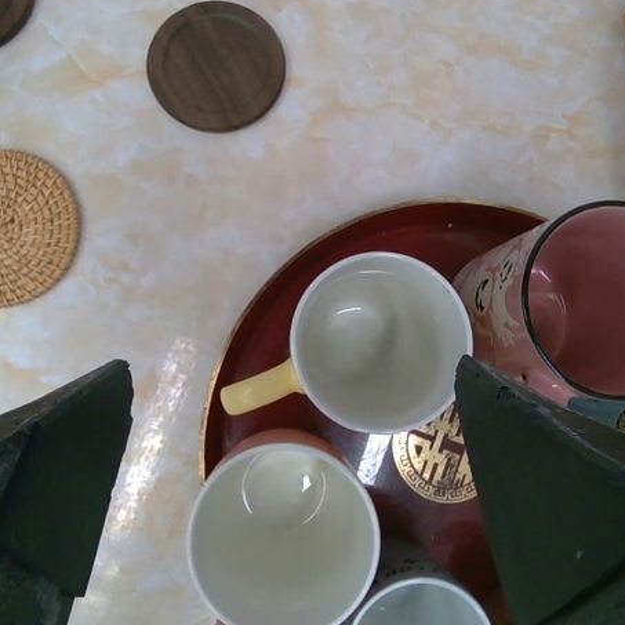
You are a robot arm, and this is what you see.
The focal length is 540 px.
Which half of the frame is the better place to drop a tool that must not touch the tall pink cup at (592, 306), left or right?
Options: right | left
left

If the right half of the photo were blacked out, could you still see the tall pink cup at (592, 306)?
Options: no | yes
no

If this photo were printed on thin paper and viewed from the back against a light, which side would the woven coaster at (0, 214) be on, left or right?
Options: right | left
right

